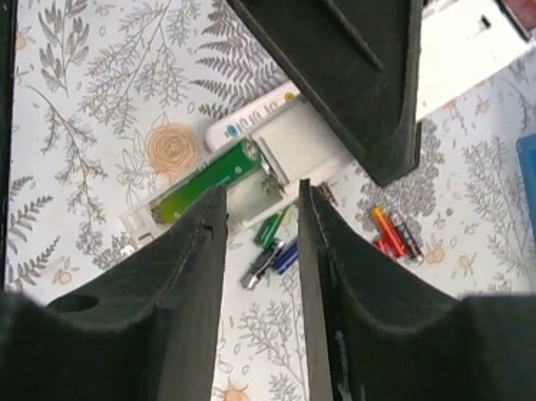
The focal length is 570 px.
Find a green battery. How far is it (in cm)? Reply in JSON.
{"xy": [232, 165], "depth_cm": 19.1}
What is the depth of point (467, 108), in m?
0.496
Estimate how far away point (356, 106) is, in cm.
17.4
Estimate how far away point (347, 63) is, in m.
0.174
